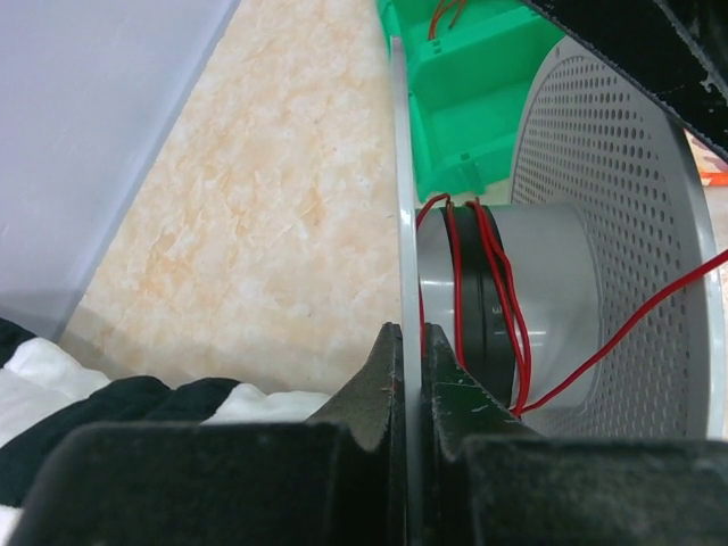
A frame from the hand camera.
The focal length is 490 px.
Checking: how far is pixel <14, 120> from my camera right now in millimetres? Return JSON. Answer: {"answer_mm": 557}
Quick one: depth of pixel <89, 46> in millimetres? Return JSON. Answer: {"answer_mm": 591}
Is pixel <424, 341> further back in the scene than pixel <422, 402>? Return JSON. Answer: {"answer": true}
